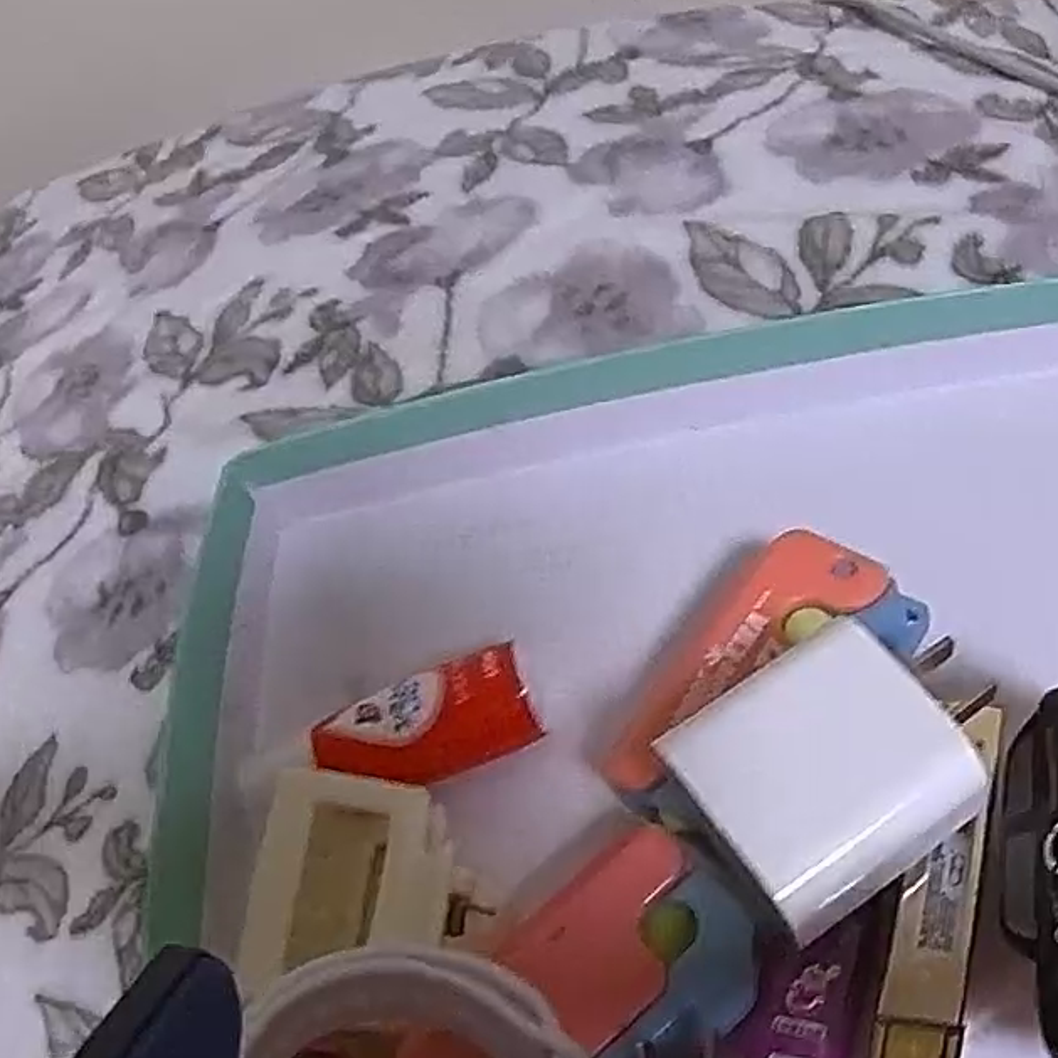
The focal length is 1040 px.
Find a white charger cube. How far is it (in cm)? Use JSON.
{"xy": [823, 769], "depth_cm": 16.6}
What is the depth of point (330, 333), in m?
0.328
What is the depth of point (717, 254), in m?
0.307
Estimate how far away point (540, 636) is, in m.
0.248
